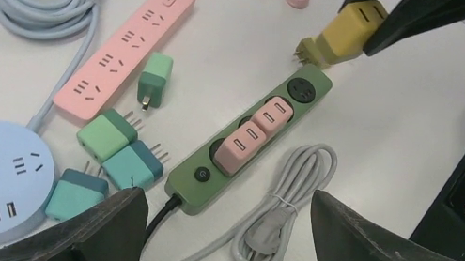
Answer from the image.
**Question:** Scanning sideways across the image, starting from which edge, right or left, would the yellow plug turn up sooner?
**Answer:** Right.

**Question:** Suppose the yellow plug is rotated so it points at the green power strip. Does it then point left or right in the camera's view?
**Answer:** Left.

